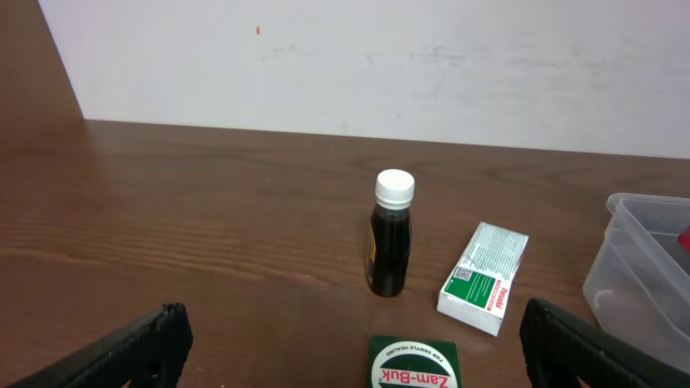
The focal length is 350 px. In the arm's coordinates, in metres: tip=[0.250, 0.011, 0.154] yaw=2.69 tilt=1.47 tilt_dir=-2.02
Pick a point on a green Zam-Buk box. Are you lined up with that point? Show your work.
Green Zam-Buk box: pixel (413, 365)
Where the gripper would land if lowered vertically: below the picture
Offset right in the picture: about 0.051 m
Offset up in the picture: about 0.075 m
Picture right, in the arm's axes = (cos(yaw), sin(yaw)) = (cos(2.69), sin(2.69)) = (-0.900, 0.436)
Picture up, in the arm's axes = (-sin(yaw), cos(yaw)) = (-0.436, -0.900)
Move = offset right * picture right + offset up * picture up = 0.051 * (-0.900, 0.436) + 0.075 * (-0.436, -0.900) = (-0.079, -0.045) m
Goal = tip + move = (0.250, 0.011) + (-0.079, -0.045) = (0.171, -0.034) m
Length of the move = sqrt((-0.079)^2 + (-0.045)^2) = 0.091 m
Lined up (within 0.02 m)? 0.091 >= 0.02, so no
